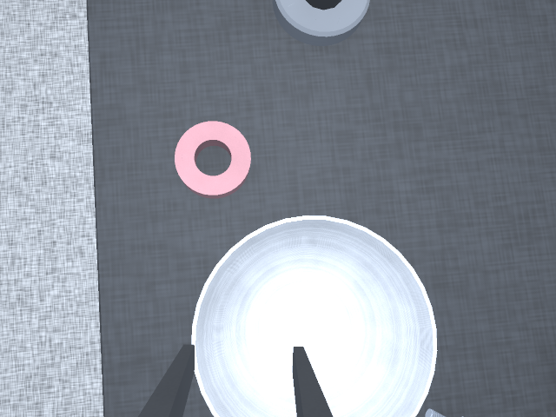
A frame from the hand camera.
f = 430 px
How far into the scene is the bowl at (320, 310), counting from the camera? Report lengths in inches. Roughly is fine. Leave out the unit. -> 15
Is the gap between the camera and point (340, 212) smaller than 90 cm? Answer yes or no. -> yes
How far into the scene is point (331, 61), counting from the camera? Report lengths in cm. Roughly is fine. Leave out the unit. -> 41
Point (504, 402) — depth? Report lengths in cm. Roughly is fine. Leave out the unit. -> 39
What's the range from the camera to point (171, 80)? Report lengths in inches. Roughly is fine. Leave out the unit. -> 16
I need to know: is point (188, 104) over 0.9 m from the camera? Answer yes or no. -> no
